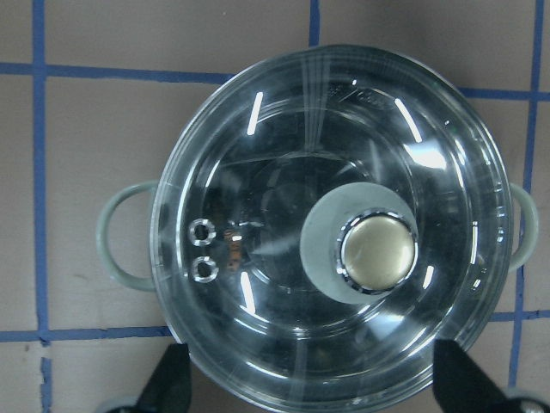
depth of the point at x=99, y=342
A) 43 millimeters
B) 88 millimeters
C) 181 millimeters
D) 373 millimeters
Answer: D
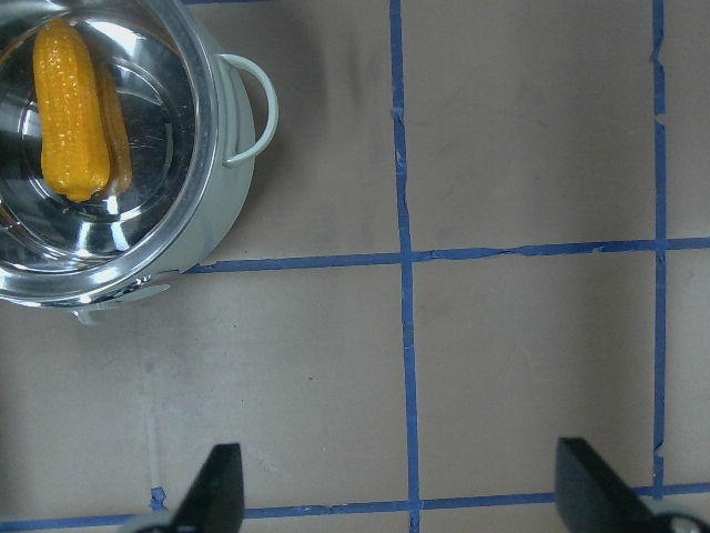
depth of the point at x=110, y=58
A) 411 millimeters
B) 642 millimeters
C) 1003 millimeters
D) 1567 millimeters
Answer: A
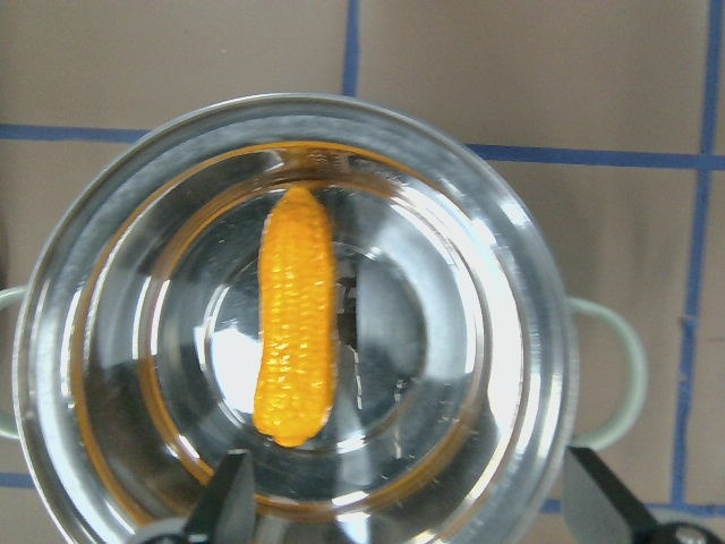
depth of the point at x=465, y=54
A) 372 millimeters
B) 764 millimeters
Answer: A
